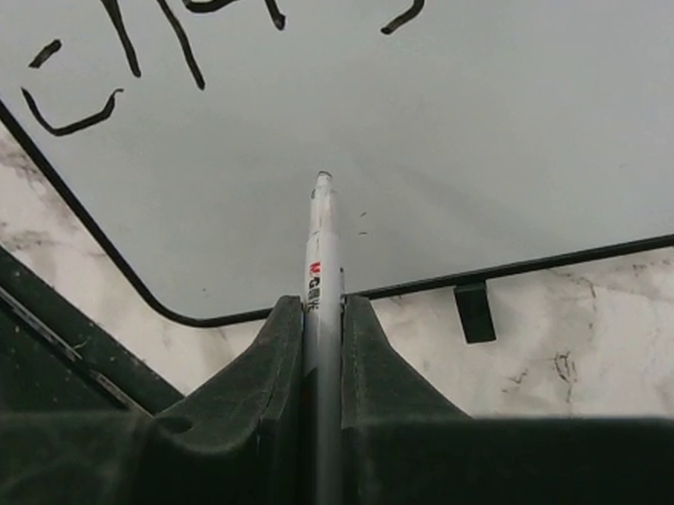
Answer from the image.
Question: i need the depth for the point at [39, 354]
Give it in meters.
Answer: 0.359

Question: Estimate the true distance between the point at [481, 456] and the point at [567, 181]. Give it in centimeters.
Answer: 20.7

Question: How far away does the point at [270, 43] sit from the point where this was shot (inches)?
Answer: 7.9

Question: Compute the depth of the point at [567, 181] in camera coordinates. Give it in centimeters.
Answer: 22.3

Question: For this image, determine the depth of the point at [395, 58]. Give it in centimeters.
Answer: 20.0

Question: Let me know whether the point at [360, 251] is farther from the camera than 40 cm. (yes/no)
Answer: no

